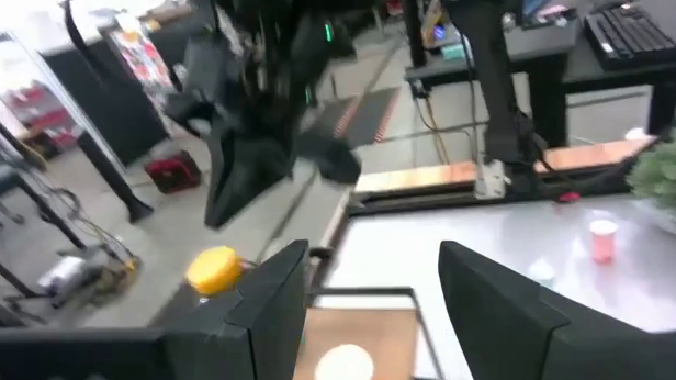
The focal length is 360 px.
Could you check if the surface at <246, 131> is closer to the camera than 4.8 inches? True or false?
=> false
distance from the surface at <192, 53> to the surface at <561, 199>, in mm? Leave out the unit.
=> 638
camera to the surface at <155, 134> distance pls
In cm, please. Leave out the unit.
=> 490.0
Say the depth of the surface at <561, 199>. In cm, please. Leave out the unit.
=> 62.8
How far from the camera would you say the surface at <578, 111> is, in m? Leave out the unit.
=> 2.455
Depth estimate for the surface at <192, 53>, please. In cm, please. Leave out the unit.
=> 25.8
